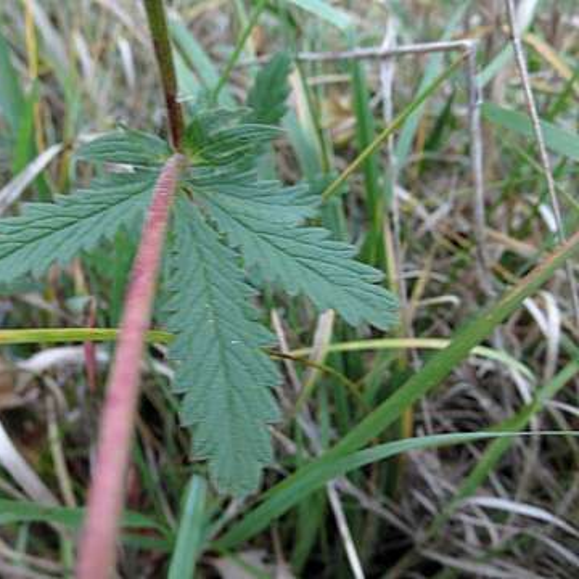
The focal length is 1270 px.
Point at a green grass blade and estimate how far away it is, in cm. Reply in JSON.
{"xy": [390, 129], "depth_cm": 24.1}
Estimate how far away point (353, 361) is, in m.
0.28
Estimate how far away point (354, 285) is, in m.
0.20
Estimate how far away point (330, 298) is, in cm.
19.2
